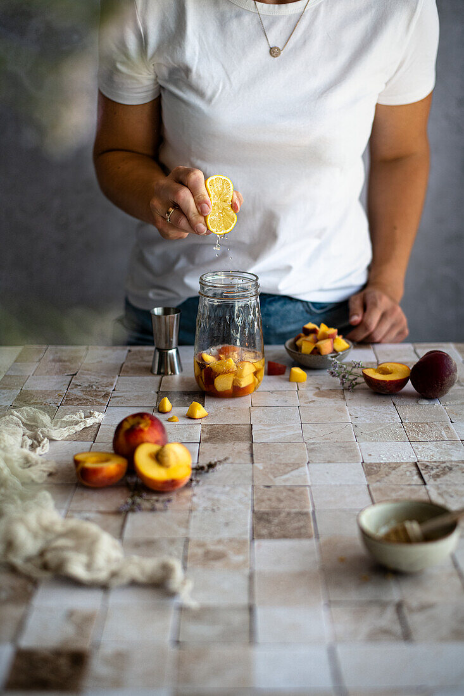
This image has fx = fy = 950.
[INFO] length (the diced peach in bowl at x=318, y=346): 0.10 metres
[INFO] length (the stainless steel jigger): 0.10 metres
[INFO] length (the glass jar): 0.17 metres
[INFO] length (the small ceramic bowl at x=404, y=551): 0.10 metres
